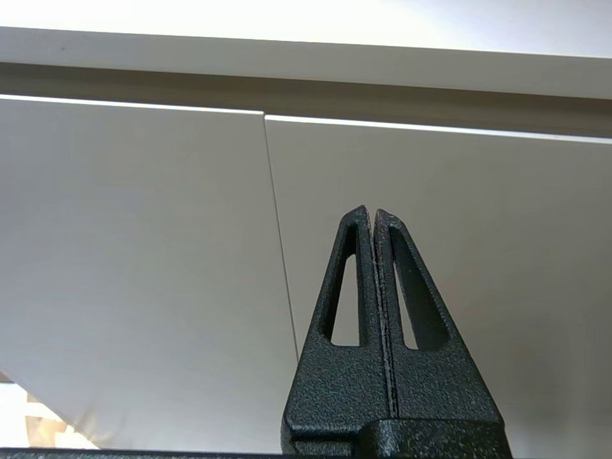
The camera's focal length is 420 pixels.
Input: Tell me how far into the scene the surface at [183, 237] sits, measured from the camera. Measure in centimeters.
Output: Seen from the camera, the surface at [183, 237] lies at a depth of 38.4 cm.
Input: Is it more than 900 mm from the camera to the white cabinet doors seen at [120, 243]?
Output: No.
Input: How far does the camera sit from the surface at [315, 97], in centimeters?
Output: Looking through the camera, the surface at [315, 97] is about 27.7 cm away.
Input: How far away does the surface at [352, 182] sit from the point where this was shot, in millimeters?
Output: Seen from the camera, the surface at [352, 182] lies at a depth of 304 mm.
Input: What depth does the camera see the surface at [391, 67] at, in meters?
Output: The depth of the surface at [391, 67] is 0.252 m.
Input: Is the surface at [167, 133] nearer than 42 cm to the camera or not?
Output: Yes.
